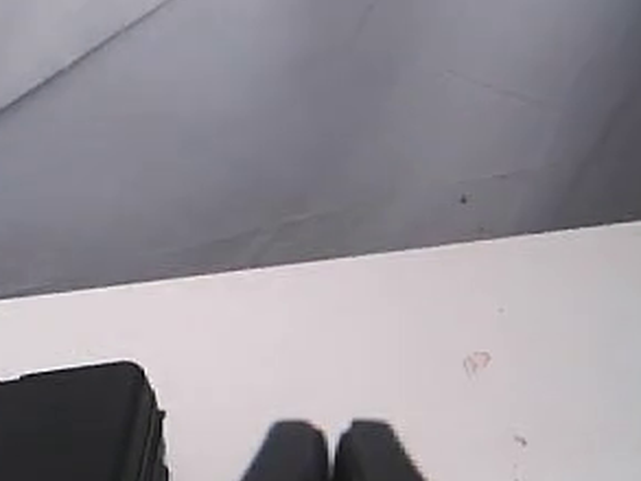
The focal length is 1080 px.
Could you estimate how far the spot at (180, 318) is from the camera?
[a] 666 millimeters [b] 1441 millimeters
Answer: a
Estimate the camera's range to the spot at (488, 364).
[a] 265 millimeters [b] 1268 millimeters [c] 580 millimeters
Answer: c
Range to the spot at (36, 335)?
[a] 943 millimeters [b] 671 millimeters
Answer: b
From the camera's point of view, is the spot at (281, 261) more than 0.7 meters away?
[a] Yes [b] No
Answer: a
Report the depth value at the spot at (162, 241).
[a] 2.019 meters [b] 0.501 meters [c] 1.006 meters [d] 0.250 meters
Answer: c
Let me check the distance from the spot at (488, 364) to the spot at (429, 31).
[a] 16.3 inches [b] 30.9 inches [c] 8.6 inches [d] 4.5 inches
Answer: a
